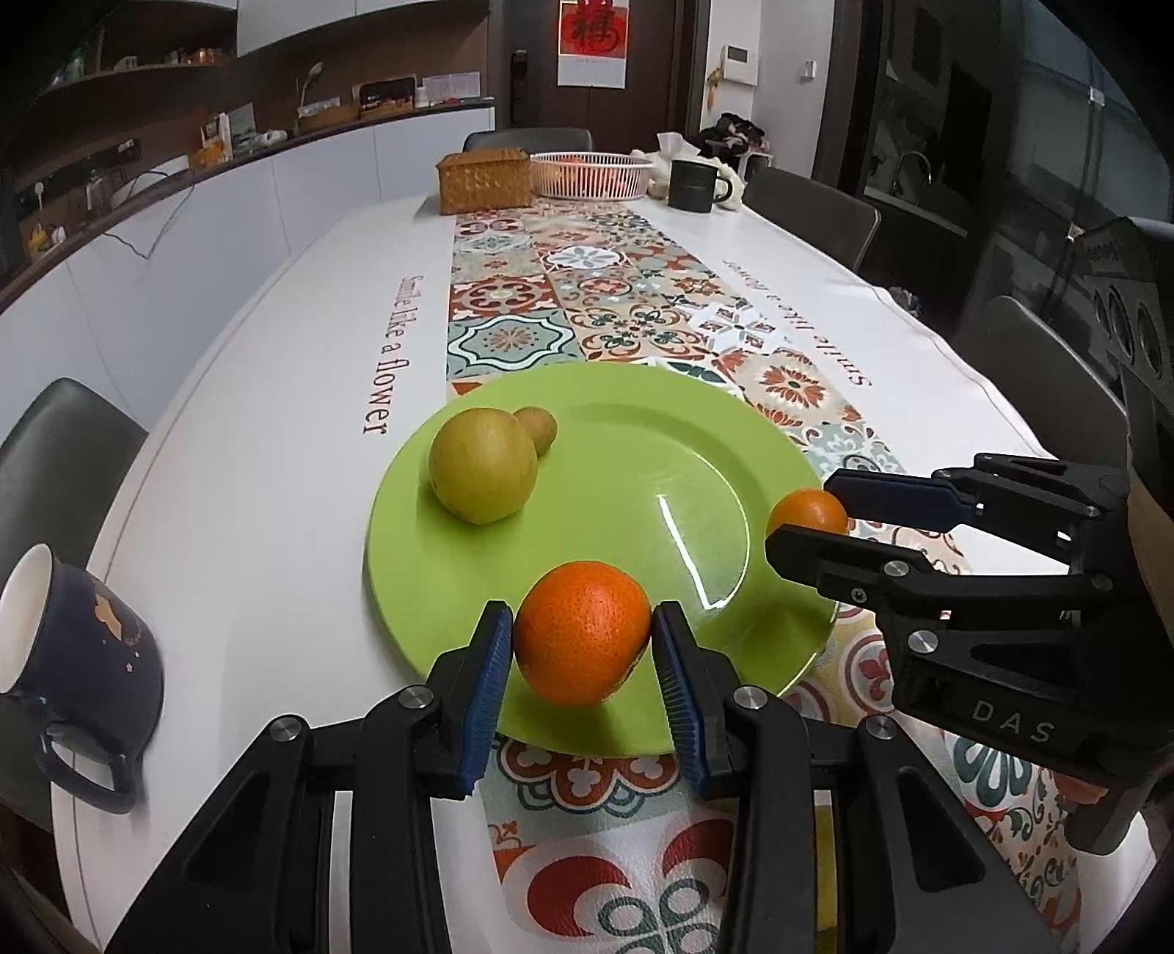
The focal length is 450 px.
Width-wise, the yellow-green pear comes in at 0.047 m.
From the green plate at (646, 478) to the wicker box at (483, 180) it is 0.652 m.
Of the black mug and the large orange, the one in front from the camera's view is the large orange.
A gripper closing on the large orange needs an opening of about 0.033 m.
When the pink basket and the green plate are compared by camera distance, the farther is the pink basket.
